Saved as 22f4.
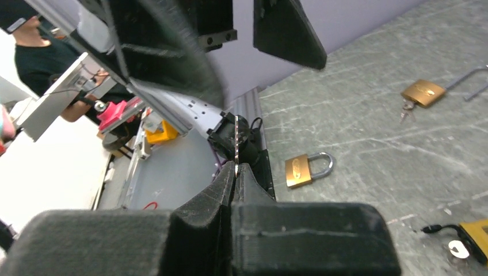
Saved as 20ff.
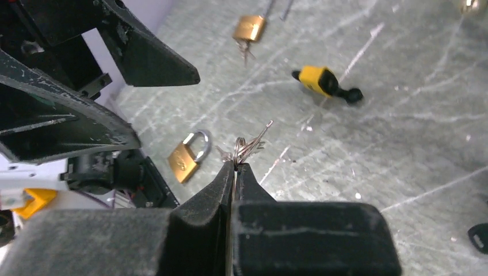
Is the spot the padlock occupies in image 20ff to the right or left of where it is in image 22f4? left
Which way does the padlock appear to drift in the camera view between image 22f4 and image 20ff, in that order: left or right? left
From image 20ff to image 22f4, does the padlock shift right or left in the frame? right
